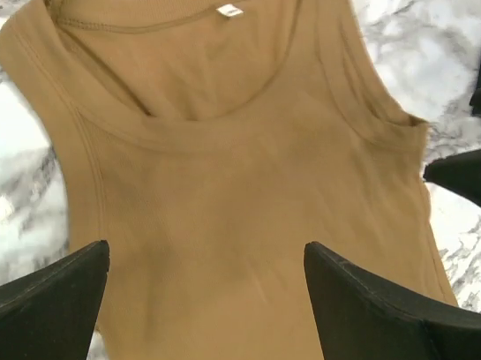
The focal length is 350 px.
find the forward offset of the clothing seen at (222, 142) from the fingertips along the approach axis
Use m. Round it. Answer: The clothing seen at (222, 142): 0.12 m.
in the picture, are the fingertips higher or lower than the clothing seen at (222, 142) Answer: The fingertips are lower in the picture.
